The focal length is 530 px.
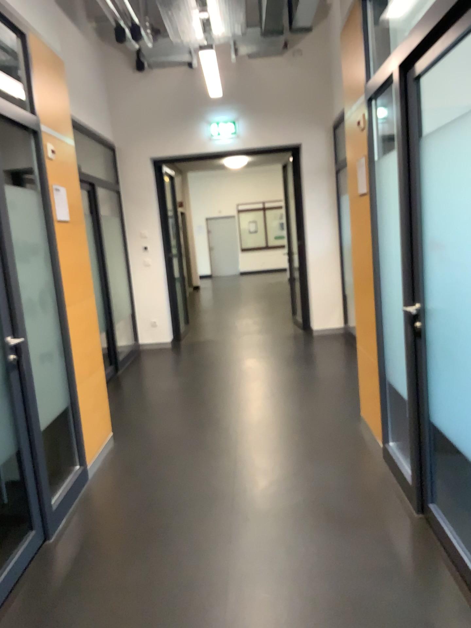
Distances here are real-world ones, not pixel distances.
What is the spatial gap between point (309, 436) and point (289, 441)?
6.0 inches

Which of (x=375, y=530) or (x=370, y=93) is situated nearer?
(x=375, y=530)

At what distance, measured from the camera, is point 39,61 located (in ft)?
10.0

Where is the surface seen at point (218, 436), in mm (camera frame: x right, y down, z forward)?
(-128, 881, 3738)

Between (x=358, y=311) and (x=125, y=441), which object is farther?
(x=125, y=441)

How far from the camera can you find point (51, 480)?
3062mm

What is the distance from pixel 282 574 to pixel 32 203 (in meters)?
2.20

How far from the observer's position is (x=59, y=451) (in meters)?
3.15

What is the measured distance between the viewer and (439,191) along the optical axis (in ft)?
6.82

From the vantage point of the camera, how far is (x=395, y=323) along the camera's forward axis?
272 centimetres

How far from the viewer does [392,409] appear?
3.00 metres

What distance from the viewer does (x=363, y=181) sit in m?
3.02

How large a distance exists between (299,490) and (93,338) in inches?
66.7

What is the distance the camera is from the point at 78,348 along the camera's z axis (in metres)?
3.34

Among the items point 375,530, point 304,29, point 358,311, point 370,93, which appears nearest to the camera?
point 375,530

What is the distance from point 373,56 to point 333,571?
2550 mm

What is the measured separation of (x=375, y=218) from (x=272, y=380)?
2271mm

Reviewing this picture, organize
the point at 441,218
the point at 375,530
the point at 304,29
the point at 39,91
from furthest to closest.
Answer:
the point at 304,29, the point at 39,91, the point at 375,530, the point at 441,218

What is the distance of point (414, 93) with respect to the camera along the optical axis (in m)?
2.24

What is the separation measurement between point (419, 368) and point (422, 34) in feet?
4.42

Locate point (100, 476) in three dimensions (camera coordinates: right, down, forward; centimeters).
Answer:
(-85, 102, 329)

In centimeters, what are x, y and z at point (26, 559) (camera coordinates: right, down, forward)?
(-95, 112, 240)

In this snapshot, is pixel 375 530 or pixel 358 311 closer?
pixel 375 530
